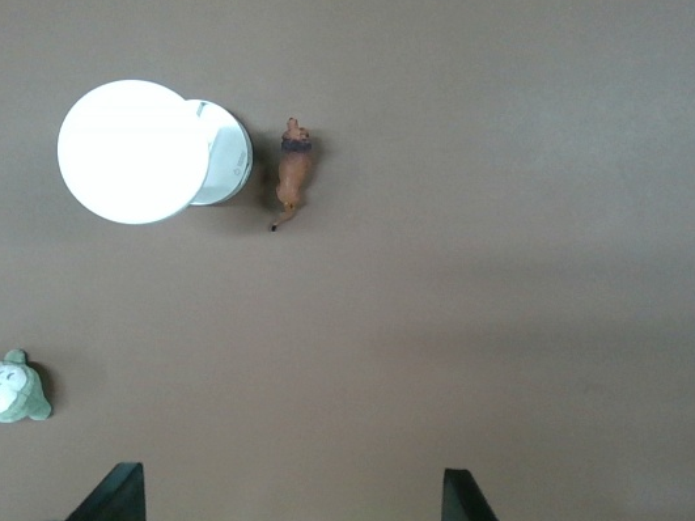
[request] From this photo, how wide is the white round-headed desk lamp? Tell me briefly.
[reply] It's about 0.107 meters across.
